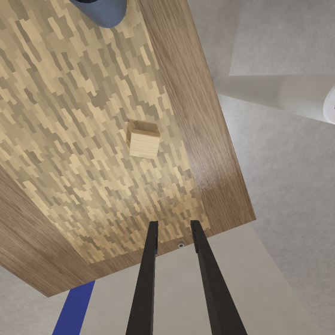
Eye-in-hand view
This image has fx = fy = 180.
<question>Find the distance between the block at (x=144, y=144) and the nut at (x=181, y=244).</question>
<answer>30.5 cm</answer>
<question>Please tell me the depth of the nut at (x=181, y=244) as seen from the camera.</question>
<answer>48.5 cm</answer>
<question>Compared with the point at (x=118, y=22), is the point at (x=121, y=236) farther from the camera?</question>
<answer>Yes</answer>
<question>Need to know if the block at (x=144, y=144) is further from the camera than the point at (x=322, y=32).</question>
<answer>No</answer>
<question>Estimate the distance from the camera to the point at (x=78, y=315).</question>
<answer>134.6 cm</answer>
